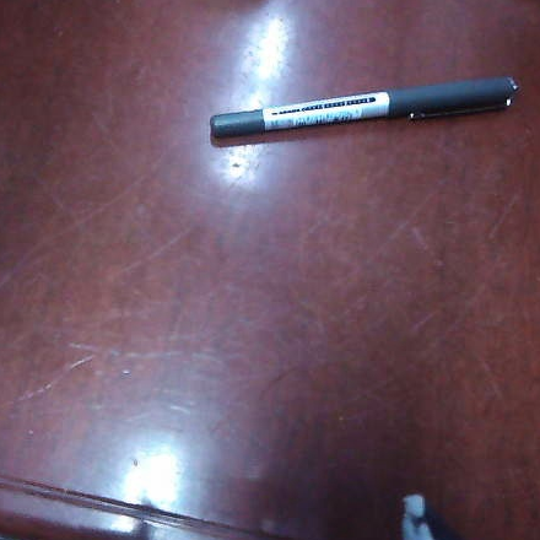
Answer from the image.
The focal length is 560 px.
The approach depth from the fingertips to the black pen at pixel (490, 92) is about 19.1cm.
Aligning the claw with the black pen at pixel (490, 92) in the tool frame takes 11.7cm right and 3.4cm up.
